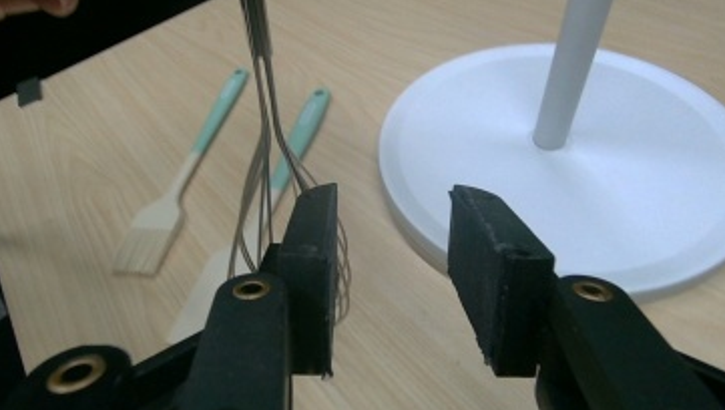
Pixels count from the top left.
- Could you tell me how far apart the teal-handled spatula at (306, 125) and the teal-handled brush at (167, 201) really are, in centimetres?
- 10.5 centimetres
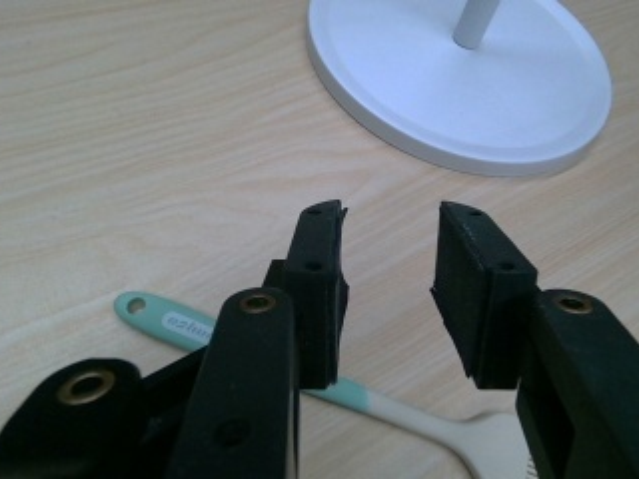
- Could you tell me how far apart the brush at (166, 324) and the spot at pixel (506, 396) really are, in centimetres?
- 14.5 centimetres
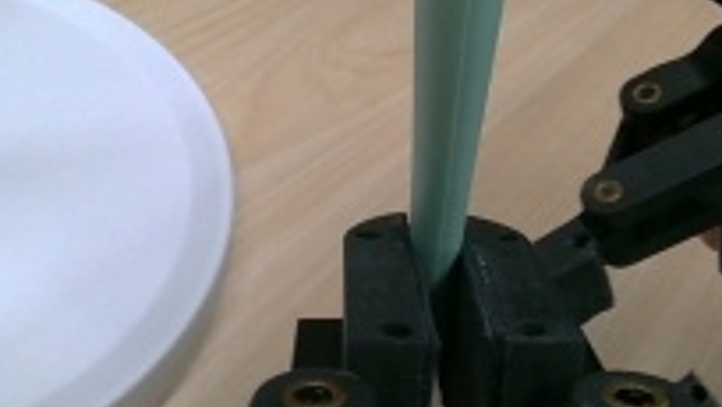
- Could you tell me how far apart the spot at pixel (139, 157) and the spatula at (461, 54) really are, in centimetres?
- 18.5 centimetres
